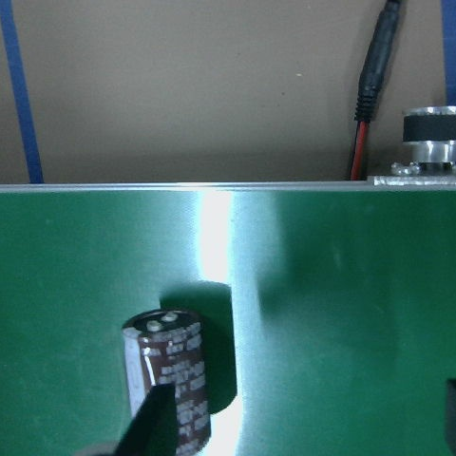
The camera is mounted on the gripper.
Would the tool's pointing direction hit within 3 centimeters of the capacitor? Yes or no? No.
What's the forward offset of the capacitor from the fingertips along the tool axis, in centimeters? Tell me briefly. I'd say 1 centimeter.
